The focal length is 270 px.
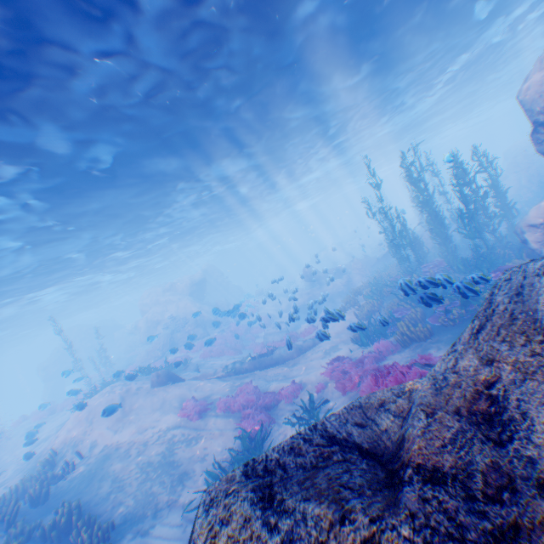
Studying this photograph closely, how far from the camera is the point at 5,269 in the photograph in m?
17.7

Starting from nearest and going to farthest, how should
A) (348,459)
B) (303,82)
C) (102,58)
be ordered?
(348,459)
(102,58)
(303,82)

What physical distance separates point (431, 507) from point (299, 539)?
0.95m

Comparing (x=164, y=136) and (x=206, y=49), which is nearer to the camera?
(x=206, y=49)

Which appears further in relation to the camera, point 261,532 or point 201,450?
point 201,450

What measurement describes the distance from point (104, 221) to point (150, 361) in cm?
1457

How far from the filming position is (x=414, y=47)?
14867 millimetres

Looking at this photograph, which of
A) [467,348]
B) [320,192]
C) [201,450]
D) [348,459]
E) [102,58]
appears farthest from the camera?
[320,192]

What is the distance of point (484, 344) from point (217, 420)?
1167 centimetres

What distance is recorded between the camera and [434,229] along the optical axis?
14.8 m

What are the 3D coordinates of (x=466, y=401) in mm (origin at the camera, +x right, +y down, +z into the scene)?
(1883, 1257, 2637)

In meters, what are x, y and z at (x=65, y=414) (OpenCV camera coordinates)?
(-17.60, 12.15, 23.22)

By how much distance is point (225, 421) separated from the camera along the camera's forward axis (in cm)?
1178

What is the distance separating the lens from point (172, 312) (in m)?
31.6

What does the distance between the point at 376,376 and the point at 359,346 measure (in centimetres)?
734

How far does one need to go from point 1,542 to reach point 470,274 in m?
15.4

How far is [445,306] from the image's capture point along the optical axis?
32.9 feet

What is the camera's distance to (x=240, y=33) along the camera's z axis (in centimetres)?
889

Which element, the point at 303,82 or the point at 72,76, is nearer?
the point at 72,76

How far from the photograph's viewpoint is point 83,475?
437 inches

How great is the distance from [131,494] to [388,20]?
21073 millimetres

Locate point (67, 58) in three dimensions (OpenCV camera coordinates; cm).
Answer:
(-537, -561, 714)

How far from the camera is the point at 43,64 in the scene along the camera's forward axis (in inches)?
276
